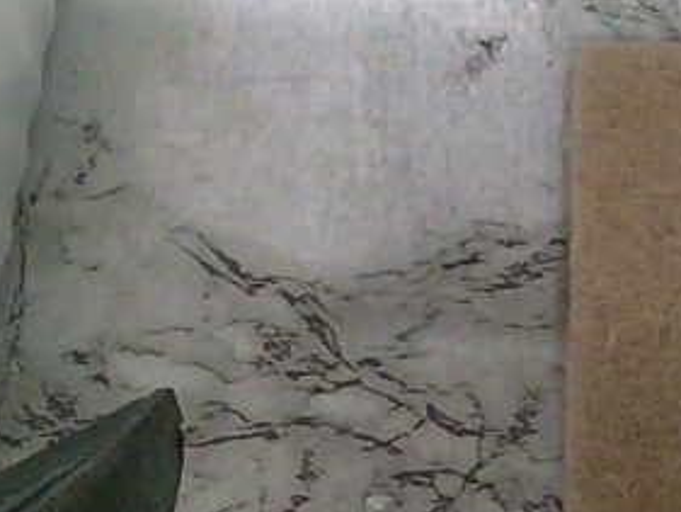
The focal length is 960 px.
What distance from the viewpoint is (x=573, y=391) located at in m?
0.17

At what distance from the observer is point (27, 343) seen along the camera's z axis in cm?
18.9

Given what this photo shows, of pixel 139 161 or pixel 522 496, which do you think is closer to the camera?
pixel 522 496

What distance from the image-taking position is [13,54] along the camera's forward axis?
0.584 feet

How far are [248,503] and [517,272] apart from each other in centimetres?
6.7

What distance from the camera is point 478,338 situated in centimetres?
18.1

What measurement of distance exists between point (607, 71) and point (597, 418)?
70mm

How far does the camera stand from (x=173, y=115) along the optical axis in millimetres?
200

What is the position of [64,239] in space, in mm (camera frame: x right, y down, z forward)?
(-53, -3, 194)

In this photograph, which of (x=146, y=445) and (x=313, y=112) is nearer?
(x=146, y=445)

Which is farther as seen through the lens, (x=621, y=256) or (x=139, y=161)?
(x=139, y=161)

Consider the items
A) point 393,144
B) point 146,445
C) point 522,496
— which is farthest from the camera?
point 393,144

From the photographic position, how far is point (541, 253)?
0.18 metres

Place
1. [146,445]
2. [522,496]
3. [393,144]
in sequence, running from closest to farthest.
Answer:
1. [146,445]
2. [522,496]
3. [393,144]

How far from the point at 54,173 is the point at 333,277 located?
6.0 centimetres

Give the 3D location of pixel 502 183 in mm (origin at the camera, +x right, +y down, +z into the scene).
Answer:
(33, -15, 190)

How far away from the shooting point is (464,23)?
0.20 m

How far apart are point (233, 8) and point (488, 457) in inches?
4.20

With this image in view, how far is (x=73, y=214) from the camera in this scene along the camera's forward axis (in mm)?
196

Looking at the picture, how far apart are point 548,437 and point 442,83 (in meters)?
0.07

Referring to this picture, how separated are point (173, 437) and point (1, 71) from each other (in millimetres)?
71

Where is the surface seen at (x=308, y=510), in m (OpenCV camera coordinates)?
(-0.006, 0.047, 0.175)

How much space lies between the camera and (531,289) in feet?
0.60
